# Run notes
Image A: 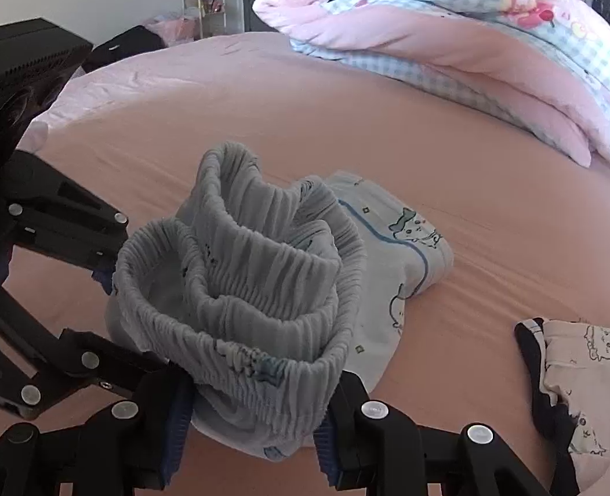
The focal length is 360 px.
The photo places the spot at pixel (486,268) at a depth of 279 millimeters.
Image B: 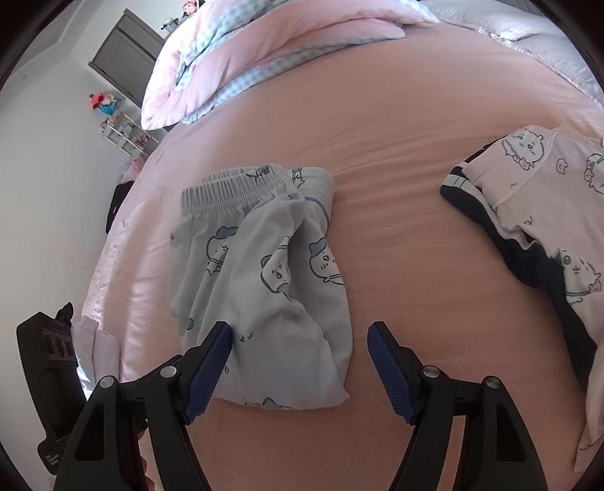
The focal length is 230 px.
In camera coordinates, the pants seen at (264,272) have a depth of 112 millimeters.
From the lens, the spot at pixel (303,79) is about 375 millimeters away.
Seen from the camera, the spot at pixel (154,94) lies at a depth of 480 millimeters.
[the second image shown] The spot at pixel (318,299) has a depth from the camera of 134 millimeters.
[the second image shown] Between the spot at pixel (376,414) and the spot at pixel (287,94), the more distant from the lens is the spot at pixel (287,94).
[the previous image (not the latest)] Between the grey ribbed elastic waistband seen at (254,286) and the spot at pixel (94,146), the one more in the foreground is the grey ribbed elastic waistband seen at (254,286).
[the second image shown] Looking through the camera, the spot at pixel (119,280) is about 410 millimeters away.
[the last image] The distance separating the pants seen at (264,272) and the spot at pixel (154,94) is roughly 791 millimeters.
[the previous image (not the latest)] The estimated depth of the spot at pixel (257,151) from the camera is 418 millimeters.
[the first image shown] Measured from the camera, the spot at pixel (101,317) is 210 millimeters away.
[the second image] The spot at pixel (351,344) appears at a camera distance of 123 millimeters.
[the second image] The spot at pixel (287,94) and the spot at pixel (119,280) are 537 millimeters apart.
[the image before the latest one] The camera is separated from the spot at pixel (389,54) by 698 millimeters.
